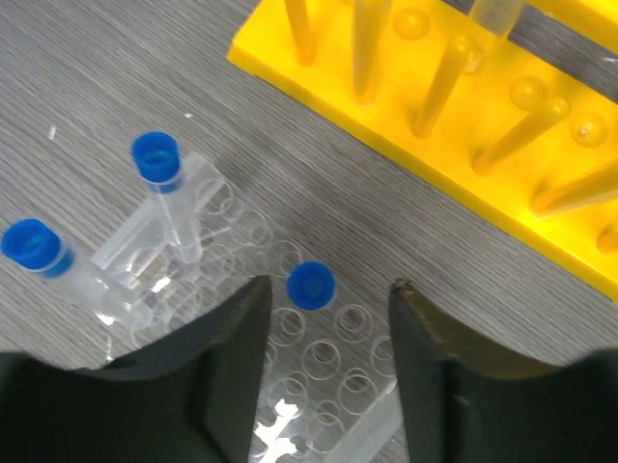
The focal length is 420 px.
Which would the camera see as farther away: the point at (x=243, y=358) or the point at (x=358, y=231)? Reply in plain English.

The point at (x=358, y=231) is further away.

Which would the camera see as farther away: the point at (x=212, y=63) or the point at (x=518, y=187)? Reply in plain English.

The point at (x=212, y=63) is further away.

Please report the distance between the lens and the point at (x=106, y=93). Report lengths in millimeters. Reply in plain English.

Estimated at 218 millimetres.

